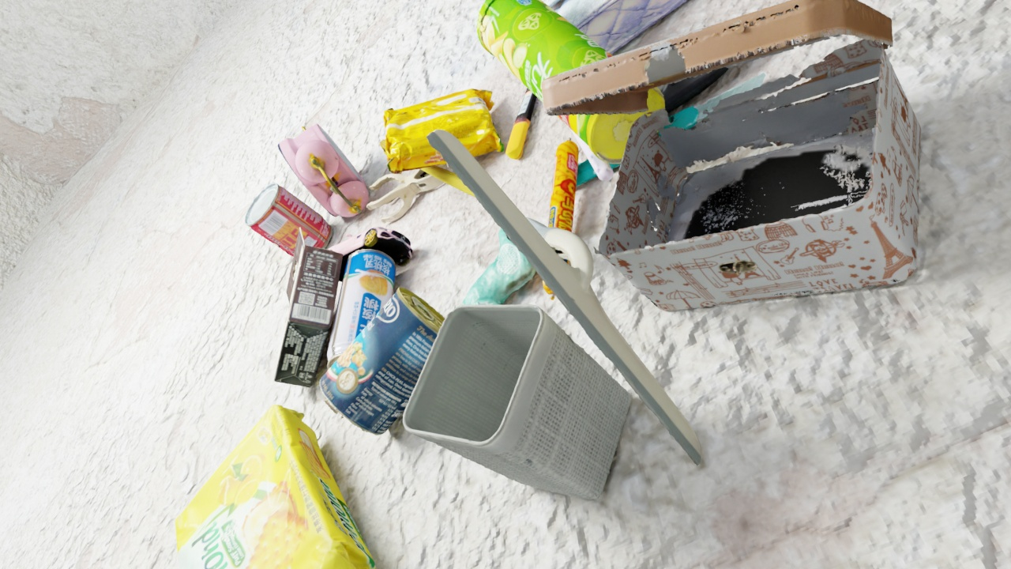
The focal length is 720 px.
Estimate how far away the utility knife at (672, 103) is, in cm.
61.7
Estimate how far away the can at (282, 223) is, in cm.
93.6
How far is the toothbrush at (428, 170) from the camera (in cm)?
80.4
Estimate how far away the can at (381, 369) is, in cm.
63.5
